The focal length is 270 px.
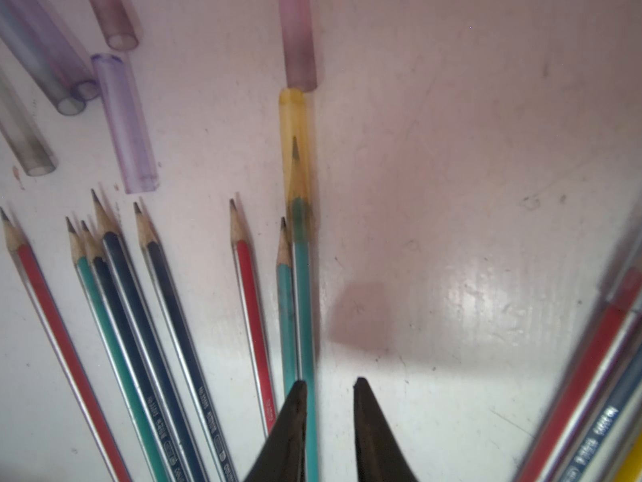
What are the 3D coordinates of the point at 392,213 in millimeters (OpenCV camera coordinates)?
(26, -9, 97)

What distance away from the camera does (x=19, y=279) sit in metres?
0.15

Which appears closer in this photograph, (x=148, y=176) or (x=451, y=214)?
(x=451, y=214)

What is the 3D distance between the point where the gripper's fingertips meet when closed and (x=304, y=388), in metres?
0.01

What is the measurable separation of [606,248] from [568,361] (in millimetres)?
41

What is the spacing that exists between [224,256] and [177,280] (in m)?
0.03

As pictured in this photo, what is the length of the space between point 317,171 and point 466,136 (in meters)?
0.05

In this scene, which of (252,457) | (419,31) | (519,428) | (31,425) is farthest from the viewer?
(31,425)

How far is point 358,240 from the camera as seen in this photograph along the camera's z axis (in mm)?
103

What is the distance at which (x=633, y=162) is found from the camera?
0.250 ft

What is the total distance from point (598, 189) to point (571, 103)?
0.086ft

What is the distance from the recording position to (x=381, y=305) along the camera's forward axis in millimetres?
107

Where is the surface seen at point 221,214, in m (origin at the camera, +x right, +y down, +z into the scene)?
(-0.041, -0.010, 0.114)

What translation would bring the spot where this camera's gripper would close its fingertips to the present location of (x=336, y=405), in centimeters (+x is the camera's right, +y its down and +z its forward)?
(0.2, 2.0, 3.0)

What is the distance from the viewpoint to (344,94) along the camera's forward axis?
0.09m

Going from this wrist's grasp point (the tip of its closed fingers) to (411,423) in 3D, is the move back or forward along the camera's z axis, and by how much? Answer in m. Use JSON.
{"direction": "forward", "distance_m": 0.023}

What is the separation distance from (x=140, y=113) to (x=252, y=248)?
0.216 feet

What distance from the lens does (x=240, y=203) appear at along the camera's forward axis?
0.11 meters

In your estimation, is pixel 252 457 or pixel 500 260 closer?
pixel 500 260

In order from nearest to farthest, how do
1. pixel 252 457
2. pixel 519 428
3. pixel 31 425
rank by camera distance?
1. pixel 519 428
2. pixel 252 457
3. pixel 31 425

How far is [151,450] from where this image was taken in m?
0.16

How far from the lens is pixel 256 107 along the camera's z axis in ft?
0.33

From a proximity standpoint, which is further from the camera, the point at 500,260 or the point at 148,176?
the point at 148,176

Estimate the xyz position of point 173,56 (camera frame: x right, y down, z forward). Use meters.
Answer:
(-0.054, -0.063, 0.102)

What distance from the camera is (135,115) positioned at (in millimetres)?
111

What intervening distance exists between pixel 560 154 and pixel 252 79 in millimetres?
104

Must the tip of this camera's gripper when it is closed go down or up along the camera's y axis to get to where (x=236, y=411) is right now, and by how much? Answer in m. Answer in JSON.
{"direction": "down", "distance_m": 0.031}
